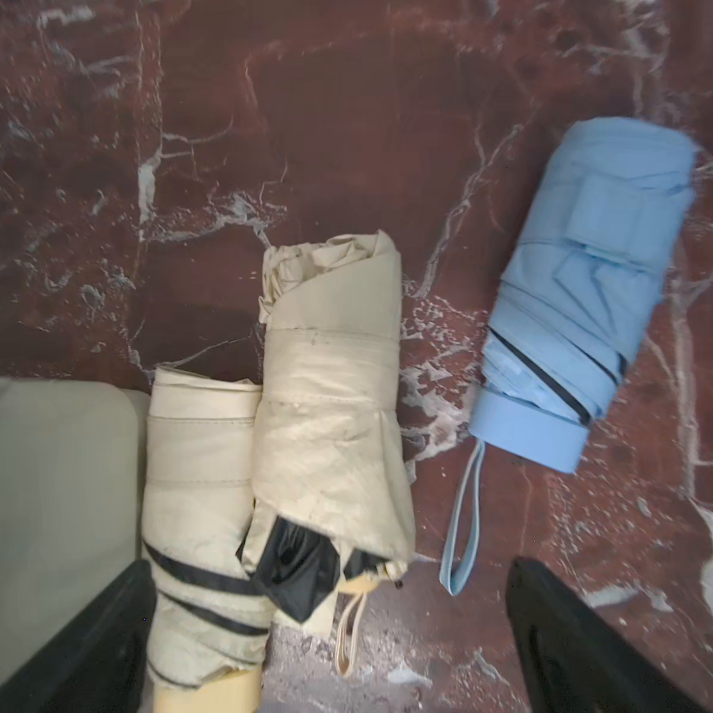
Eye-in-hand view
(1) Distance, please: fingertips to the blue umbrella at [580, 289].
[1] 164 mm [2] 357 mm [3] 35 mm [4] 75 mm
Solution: 1
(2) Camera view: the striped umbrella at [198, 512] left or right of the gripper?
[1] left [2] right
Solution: 1
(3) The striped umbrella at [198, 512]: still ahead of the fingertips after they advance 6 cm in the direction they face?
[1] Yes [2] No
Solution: 1
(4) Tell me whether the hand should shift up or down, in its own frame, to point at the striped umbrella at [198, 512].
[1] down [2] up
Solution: 1
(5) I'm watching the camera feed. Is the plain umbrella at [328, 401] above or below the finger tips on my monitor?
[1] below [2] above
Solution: 2
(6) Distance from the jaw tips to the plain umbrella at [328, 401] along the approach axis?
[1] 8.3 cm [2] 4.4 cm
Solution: 1
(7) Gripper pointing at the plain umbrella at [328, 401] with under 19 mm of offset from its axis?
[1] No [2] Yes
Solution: 2
